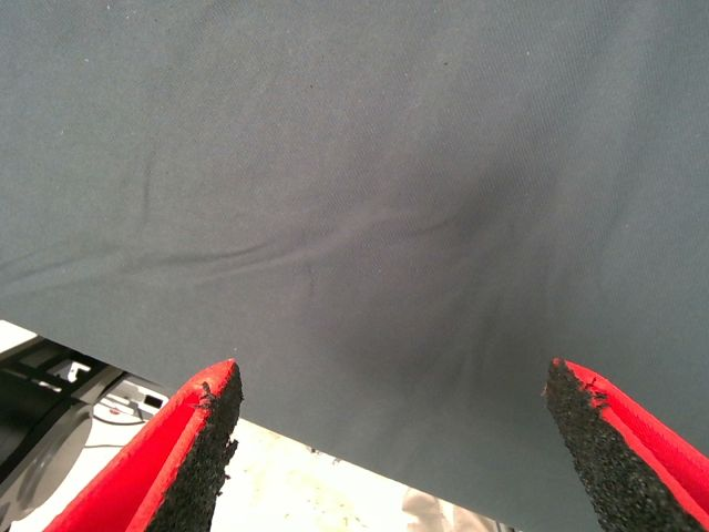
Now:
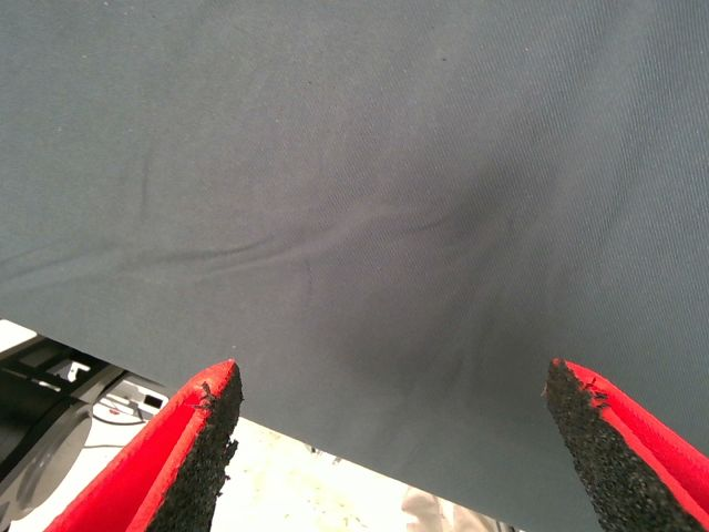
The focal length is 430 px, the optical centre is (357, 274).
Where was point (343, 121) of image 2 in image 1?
[345, 124]
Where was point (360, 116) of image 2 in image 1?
[362, 120]
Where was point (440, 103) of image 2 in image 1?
[441, 107]
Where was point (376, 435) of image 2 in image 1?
[376, 436]
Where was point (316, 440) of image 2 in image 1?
[316, 441]
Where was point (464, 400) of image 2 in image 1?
[465, 402]
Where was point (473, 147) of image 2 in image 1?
[474, 151]
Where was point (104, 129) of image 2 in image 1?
[106, 132]
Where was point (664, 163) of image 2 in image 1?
[664, 167]
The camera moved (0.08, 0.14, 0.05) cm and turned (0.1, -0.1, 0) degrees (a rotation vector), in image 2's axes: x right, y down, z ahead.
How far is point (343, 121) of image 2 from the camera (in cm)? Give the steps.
Same point in image 1: (345, 124)
Lens distortion: small
Corrected for the turn = (345, 124) rotated by (-0.1, 0.1, 0) degrees = (346, 125)
Parallax in y = 125 − 121 = 4 px, too small to triangulate
Depth ≈ 15.9 cm
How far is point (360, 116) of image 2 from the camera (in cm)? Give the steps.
Same point in image 1: (362, 120)
Lens distortion: small
Corrected for the turn = (362, 120) rotated by (-0.1, 0.1, 0) degrees = (363, 121)
Parallax in y = 121 − 116 = 5 px, too small to triangulate
Depth ≈ 15.8 cm
